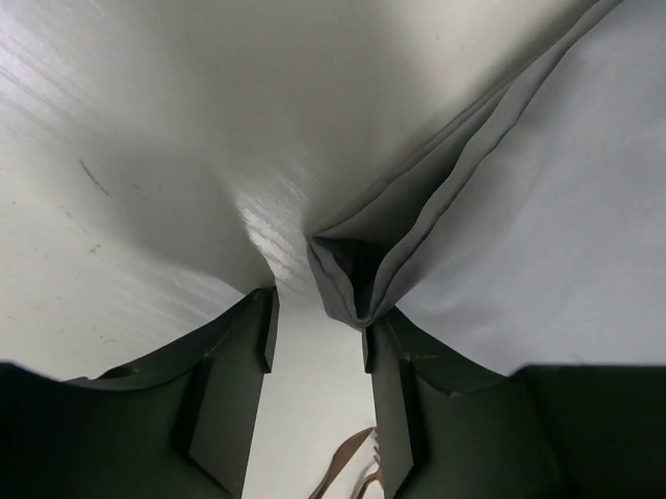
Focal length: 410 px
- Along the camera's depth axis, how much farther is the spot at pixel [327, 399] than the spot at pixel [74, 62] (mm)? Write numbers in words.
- One hundred thirty-four millimetres.
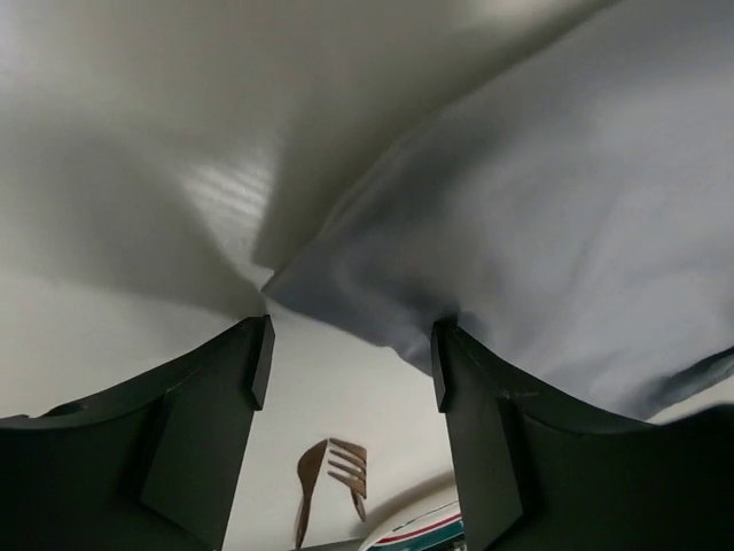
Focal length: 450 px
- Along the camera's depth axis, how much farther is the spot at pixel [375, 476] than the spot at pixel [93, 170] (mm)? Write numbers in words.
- Two hundred thirty-eight millimetres.
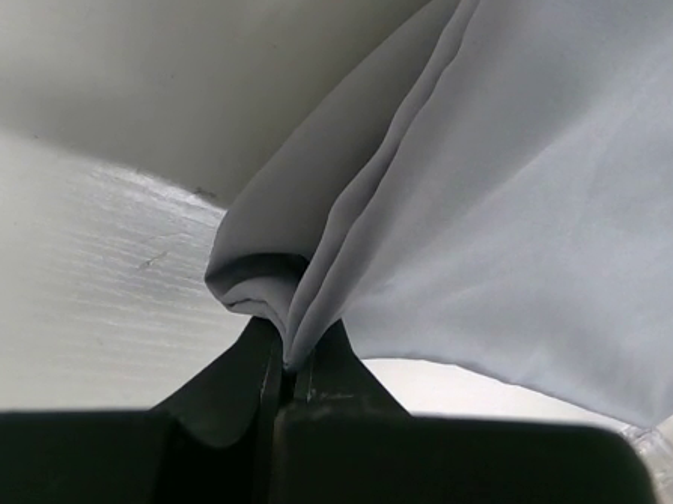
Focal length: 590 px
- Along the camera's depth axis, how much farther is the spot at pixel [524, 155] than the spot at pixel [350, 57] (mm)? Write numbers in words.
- Twenty-six millimetres.
